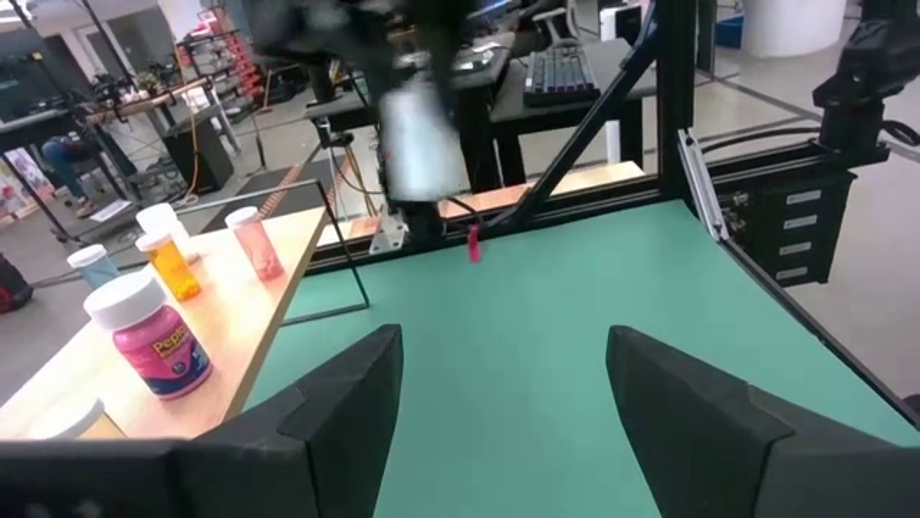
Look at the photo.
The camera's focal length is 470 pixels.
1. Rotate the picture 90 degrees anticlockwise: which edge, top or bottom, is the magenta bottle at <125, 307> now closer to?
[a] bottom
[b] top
[a]
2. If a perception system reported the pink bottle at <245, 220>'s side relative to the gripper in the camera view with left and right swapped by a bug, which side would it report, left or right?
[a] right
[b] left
[a]
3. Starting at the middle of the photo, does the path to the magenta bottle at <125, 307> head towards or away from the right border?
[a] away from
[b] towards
[a]
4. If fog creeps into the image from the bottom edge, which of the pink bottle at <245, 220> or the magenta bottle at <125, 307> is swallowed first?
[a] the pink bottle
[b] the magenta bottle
[b]
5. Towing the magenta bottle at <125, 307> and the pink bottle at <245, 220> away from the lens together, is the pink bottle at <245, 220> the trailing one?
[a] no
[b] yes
[a]
